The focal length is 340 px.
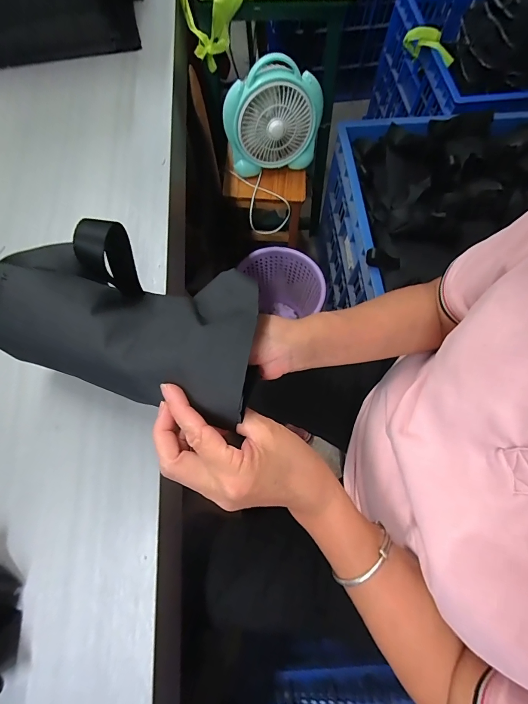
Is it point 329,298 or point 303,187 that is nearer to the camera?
point 303,187

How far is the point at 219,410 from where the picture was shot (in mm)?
262

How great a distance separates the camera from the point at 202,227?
3.038 feet

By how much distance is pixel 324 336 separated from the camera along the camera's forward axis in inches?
12.44

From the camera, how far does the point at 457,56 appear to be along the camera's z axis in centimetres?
104.4

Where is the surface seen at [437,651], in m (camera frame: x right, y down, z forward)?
(0.136, 0.234, 0.267)

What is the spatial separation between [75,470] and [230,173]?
0.796 meters

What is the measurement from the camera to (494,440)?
237 mm

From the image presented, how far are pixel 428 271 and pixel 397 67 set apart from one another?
1.027 metres

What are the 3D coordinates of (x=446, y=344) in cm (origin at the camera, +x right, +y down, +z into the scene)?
(16.1, -0.7, 29.9)

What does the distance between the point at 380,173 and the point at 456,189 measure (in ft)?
0.599

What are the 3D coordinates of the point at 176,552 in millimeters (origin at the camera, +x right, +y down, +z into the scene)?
(-126, 287, 492)

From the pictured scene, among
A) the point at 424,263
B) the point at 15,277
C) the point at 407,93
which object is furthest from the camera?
the point at 407,93

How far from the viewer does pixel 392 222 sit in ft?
2.451

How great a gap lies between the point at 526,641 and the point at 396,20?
1714 millimetres

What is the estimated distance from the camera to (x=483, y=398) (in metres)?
0.248

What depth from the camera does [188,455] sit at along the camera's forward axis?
0.249 meters

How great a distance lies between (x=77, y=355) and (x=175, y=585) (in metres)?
0.377

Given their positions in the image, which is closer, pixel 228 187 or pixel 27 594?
pixel 27 594

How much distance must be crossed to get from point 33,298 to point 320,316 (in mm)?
257

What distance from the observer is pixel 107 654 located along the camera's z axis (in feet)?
1.109

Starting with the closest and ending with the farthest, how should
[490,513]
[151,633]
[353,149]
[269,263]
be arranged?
[490,513] → [151,633] → [353,149] → [269,263]
